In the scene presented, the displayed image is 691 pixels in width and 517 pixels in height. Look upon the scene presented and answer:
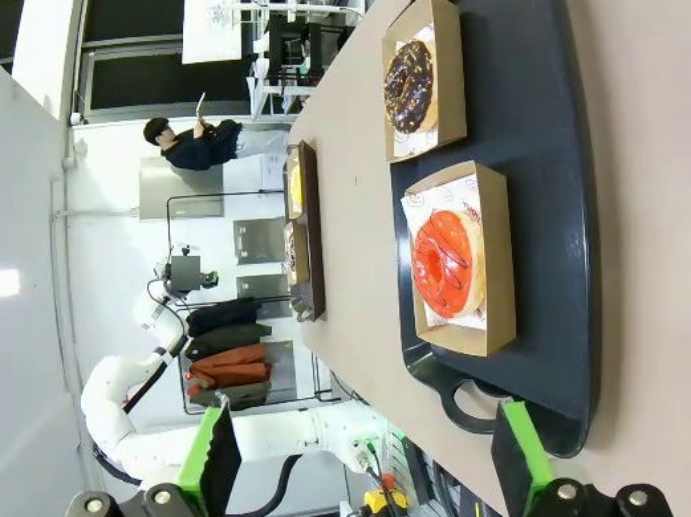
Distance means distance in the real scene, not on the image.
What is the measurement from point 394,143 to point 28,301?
11.371 ft

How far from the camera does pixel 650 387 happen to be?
23.1 centimetres

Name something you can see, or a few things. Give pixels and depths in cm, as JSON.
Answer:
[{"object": "dark chocolate donut", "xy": [407, 81], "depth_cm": 44.3}, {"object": "red glazed donut", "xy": [448, 259], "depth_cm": 39.0}, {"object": "black tray", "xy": [552, 218], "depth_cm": 30.8}]

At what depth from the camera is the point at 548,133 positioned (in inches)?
11.97

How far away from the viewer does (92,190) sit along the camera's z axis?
3908 millimetres

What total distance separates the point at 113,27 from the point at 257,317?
3115 millimetres

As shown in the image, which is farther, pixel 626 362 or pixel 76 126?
pixel 76 126

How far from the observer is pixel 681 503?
19.8cm

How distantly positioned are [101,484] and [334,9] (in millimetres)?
4501

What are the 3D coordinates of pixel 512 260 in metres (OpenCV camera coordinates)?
(0.128, 0.001, 0.356)

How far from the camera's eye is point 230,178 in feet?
14.023

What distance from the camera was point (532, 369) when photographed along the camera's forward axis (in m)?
0.337

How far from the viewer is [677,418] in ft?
0.688

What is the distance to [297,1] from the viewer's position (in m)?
3.147

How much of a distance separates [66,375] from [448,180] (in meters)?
4.147

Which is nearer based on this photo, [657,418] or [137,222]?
[657,418]

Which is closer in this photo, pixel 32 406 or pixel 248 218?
pixel 32 406

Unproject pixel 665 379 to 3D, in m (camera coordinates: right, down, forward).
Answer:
(0.178, 0.065, 0.220)
